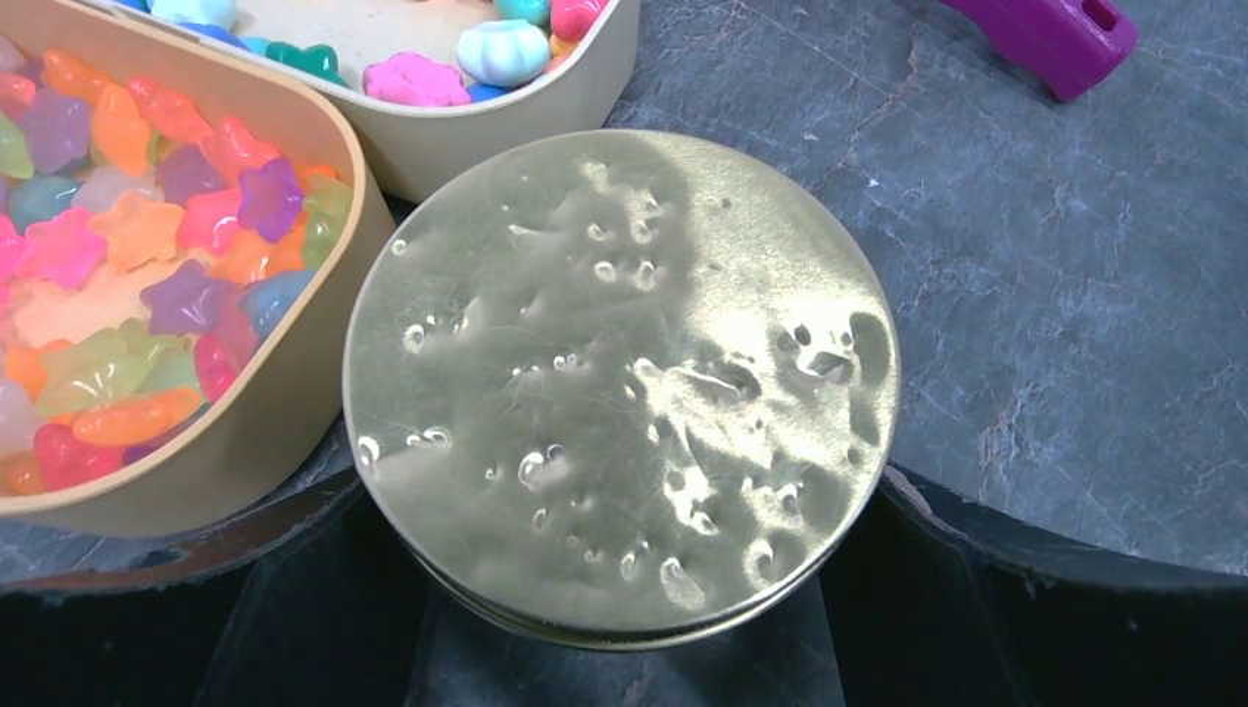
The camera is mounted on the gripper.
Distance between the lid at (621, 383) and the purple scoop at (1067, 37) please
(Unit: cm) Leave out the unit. 19.4
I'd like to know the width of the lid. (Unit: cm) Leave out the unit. 7.8
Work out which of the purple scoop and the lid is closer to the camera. lid
